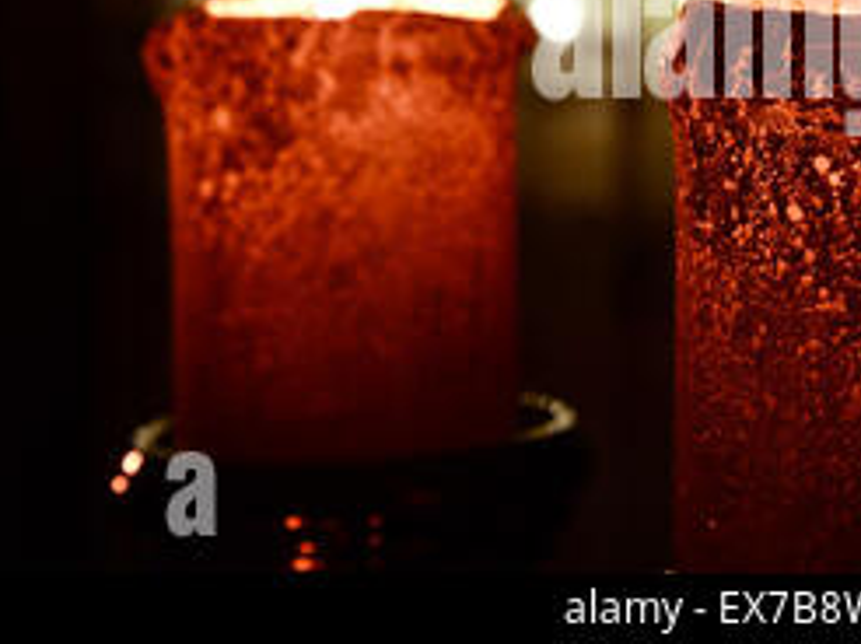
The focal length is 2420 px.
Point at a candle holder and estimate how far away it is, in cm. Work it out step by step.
Location: (362, 505)
Endpoints: (113, 523), (579, 491)
Span in pixels = √((579 − 113)² + (523 − 491)²) = 467 px
True span ≈ 8.3 cm
Distance = focal length × true span / span in pixels = 2420 × 8.3 / 467 = 43.0 cm
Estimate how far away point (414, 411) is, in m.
0.455
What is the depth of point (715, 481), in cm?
38.5
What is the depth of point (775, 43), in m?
0.369
